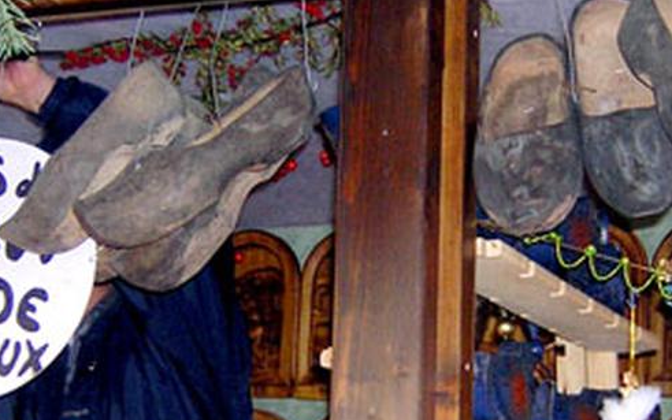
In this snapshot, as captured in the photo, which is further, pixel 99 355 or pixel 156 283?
pixel 99 355

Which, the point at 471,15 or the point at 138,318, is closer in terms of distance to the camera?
the point at 471,15

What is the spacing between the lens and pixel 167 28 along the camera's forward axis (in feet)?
14.0

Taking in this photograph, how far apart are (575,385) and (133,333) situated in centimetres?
98

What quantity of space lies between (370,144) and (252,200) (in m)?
2.96

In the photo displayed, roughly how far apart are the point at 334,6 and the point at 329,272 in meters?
1.55

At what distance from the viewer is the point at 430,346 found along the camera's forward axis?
7.84ft

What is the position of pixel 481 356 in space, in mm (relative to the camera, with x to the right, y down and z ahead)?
(256, 259, 3063)

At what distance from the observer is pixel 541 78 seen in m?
2.91

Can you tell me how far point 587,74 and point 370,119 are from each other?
53cm

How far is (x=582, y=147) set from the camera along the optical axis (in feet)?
9.26

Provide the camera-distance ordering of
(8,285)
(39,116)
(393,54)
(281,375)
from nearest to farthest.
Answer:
(393,54) < (8,285) < (39,116) < (281,375)

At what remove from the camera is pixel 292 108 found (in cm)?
283

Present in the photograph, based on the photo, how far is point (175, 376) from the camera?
12.8 ft

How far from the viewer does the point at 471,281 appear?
8.29 feet

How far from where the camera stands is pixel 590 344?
3806mm

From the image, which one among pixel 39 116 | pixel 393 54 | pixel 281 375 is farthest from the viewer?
pixel 281 375

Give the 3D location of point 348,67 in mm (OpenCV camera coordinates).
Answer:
(18, -205, 2514)

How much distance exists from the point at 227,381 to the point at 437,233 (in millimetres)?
1605

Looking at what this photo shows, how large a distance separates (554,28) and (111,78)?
1232 millimetres

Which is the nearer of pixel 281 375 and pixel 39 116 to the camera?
pixel 39 116

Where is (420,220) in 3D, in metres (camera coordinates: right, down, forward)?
(0.12, 0.02, 2.41)

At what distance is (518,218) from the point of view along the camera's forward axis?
9.17 feet
